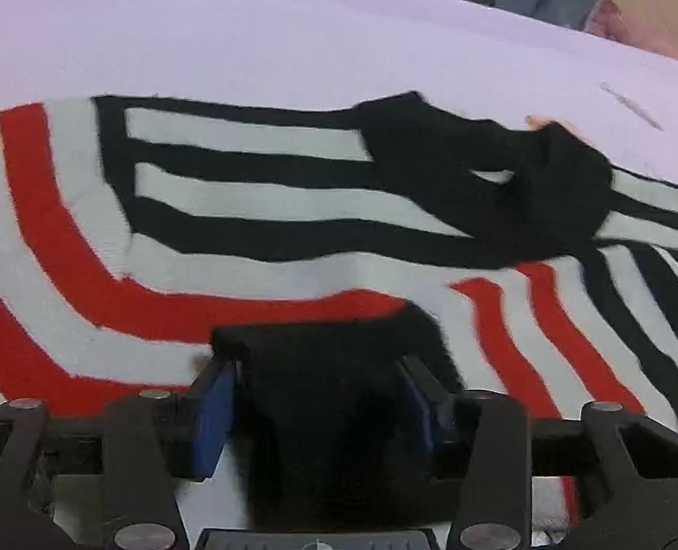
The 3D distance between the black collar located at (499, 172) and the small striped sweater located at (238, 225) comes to 0.141 meters.
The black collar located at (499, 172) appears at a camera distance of 0.287 meters.
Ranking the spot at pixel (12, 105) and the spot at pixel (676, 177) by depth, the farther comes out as the spot at pixel (676, 177).
